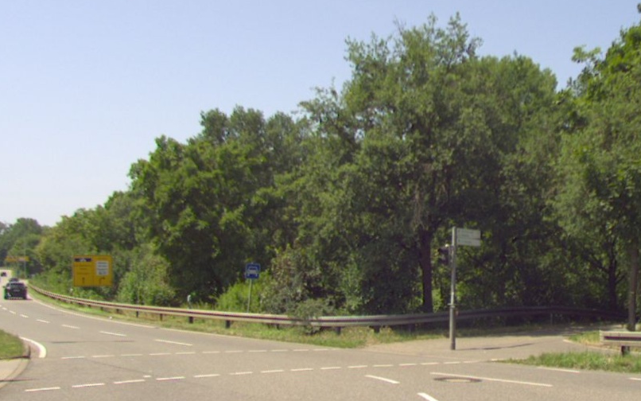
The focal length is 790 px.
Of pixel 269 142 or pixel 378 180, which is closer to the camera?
pixel 378 180

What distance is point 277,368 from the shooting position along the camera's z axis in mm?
17033

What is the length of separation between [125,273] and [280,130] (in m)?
22.1

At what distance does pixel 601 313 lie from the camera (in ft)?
121

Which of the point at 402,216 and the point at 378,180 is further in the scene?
the point at 402,216

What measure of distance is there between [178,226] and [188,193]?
160cm

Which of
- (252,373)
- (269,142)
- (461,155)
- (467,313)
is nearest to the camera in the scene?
(252,373)

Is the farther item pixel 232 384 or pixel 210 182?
pixel 210 182

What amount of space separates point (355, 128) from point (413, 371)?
12915 millimetres

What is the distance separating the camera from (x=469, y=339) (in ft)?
86.5

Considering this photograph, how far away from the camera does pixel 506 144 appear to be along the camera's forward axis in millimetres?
25975

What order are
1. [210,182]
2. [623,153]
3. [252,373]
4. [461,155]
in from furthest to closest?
[210,182] → [461,155] → [623,153] → [252,373]

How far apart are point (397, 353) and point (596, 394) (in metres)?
11.2

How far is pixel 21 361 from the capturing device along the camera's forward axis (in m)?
18.1

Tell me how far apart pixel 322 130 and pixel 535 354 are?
13.8 meters

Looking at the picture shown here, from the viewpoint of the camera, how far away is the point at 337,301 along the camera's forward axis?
31.2 meters

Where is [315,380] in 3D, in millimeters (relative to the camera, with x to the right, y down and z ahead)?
(-81, 3152, 14201)

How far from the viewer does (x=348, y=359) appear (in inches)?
808

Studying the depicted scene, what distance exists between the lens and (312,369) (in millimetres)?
16589

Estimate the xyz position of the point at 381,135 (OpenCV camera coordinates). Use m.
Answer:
(2.22, -2.23, 28.49)

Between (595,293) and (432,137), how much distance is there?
13.5 metres

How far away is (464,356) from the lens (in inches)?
833

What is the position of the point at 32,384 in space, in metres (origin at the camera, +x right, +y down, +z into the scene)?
(-4.86, 3.07, 13.95)
